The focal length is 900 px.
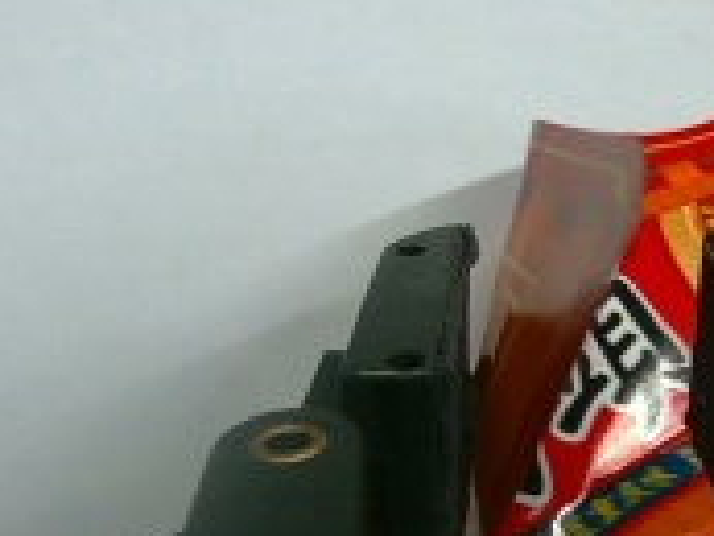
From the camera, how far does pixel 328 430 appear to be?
0.077m

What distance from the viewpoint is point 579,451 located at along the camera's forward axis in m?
0.113

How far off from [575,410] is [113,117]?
82mm

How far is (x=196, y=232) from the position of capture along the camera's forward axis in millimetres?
135

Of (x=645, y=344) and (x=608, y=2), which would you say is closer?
(x=645, y=344)

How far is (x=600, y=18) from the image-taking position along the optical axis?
0.189 meters

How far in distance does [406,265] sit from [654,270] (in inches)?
2.19

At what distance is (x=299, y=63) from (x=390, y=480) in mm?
98

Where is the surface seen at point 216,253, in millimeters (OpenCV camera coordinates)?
(-19, -2, 133)

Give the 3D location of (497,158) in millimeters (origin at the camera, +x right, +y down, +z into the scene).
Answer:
(25, -19, 156)

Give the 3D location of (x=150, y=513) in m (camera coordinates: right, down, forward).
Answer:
(-0.024, 0.029, 0.108)

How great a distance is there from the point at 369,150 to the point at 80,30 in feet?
0.159

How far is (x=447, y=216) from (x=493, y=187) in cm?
1.1

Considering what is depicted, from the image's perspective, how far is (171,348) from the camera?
0.401ft

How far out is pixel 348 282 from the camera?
13.4cm

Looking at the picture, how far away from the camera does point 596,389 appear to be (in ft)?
0.396

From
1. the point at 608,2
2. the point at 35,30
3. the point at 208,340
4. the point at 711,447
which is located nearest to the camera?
the point at 711,447

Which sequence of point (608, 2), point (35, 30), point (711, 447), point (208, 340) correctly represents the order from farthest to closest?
point (608, 2) → point (35, 30) → point (208, 340) → point (711, 447)

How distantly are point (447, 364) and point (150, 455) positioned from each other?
47 millimetres

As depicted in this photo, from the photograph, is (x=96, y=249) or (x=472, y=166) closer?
(x=96, y=249)

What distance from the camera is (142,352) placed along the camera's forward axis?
121 millimetres

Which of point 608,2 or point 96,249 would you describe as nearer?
point 96,249

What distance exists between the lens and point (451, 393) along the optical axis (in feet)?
0.269
